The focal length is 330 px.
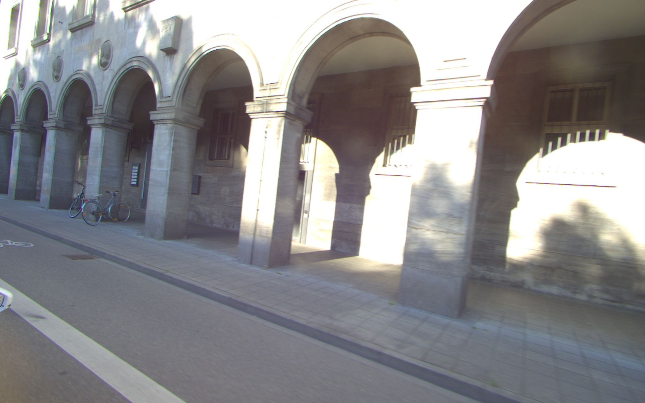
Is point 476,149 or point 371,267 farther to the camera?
point 371,267

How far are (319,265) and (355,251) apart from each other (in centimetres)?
215

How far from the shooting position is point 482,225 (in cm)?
780

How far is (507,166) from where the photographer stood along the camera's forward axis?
299 inches

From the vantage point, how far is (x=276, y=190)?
6695 mm

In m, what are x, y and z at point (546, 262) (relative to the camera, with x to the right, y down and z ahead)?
(4.77, 1.07, 7.11)

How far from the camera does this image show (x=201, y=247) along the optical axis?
8.34 m

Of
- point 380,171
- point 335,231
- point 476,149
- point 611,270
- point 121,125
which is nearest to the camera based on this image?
point 476,149

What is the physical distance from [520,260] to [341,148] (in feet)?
17.8

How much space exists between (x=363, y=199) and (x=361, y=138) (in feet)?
5.67

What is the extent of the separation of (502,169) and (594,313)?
3263 mm

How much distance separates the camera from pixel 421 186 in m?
5.18

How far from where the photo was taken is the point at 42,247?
274 inches

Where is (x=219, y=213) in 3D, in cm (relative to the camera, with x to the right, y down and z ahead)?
(-392, 12, 1249)

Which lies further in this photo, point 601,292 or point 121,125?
point 121,125

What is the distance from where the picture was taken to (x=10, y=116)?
16545mm

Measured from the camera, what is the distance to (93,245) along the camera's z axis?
23.8ft

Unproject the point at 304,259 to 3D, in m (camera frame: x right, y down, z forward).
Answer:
(-0.48, 1.15, 8.16)

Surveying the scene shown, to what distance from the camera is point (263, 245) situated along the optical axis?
676 centimetres

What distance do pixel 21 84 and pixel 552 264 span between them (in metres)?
20.4

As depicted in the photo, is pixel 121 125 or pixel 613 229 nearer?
pixel 613 229

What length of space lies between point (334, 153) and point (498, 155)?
4423 mm

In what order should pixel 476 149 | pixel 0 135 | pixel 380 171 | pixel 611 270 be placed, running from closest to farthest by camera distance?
1. pixel 476 149
2. pixel 611 270
3. pixel 380 171
4. pixel 0 135
